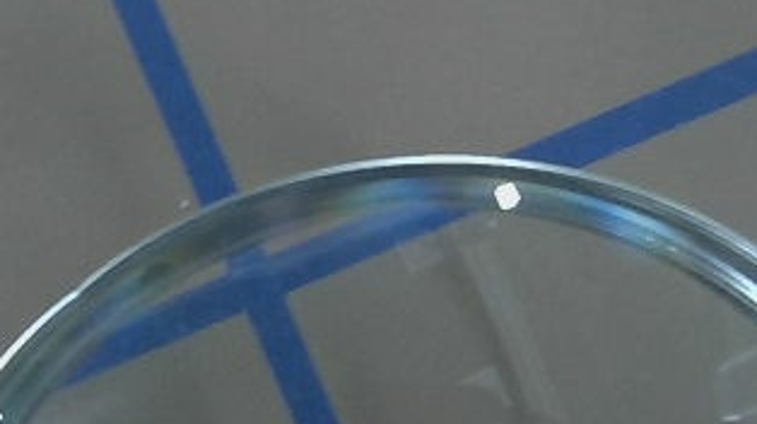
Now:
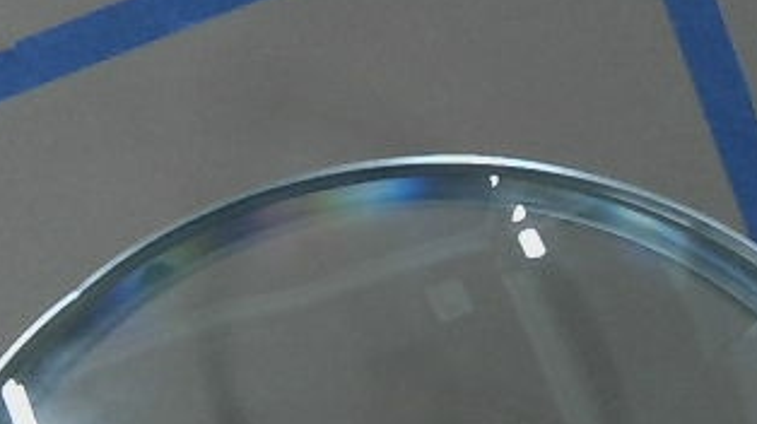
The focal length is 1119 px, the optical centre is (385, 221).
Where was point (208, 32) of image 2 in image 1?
out of view
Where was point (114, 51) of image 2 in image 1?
out of view
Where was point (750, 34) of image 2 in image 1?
out of view
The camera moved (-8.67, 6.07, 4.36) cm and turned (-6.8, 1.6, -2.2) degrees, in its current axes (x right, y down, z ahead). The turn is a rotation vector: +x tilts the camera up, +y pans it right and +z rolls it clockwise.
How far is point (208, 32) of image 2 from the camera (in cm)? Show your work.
Same point in image 1: out of view, so can't triangulate
Depth by eye ≈ 23.0 cm
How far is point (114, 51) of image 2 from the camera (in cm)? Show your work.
Same point in image 1: out of view, so can't triangulate
Depth by eye ≈ 23.1 cm
